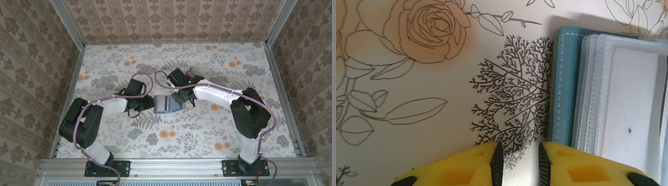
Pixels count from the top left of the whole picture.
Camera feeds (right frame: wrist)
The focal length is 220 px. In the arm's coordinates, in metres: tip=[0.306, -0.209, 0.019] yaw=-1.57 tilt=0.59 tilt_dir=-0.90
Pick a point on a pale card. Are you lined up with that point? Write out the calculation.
Pale card: pixel (628, 105)
Where the gripper would land: (516, 146)
Gap right in the image ~ 0.053 m
Gap up in the image ~ 0.015 m
Image right, in the arm's axes = (cos(yaw), sin(yaw)) = (cos(-1.57), sin(-1.57)) = (0.001, -1.000)
Image up, in the arm's axes = (-sin(yaw), cos(yaw)) = (1.000, 0.001)
Move = gap right * image right + gap up * image up = 0.053 * (0.001, -1.000) + 0.015 * (1.000, 0.001) = (0.015, -0.053) m
Goal = tip + move = (0.306, -0.209) + (0.015, -0.053) = (0.321, -0.262) m
Length of the move = sqrt(0.015**2 + (-0.053)**2) = 0.055 m
Lined up (within 0.02 m)? 0.055 >= 0.02, so no
